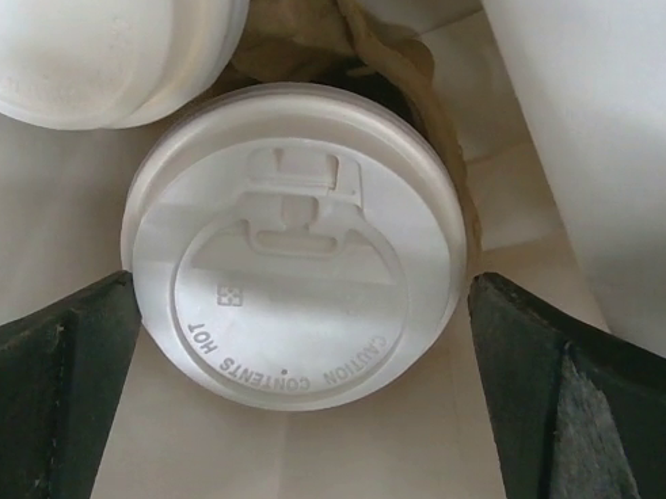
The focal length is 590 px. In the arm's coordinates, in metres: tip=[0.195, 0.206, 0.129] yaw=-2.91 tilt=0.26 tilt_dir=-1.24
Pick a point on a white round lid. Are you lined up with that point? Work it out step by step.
White round lid: at (295, 229)
Going straight down, the gripper lands at: (302, 284)
Gap right in the image ≈ -0.001 m
Gap up in the image ≈ 0.019 m
Image right, in the arm's axes = (cos(yaw), sin(yaw)) = (cos(-2.91), sin(-2.91)) = (-0.973, -0.230)
Image up, in the arm's axes = (-sin(yaw), cos(yaw)) = (0.230, -0.973)
Move = gap right * image right + gap up * image up = -0.001 * (-0.973, -0.230) + 0.019 * (0.230, -0.973) = (0.005, -0.018) m
New position = tip + move = (0.195, 0.206) + (0.005, -0.018) = (0.200, 0.188) m
Length of the move = sqrt(0.005^2 + (-0.018)^2) = 0.019 m
Lined up (within 0.02 m)? 0.019 < 0.02, so yes
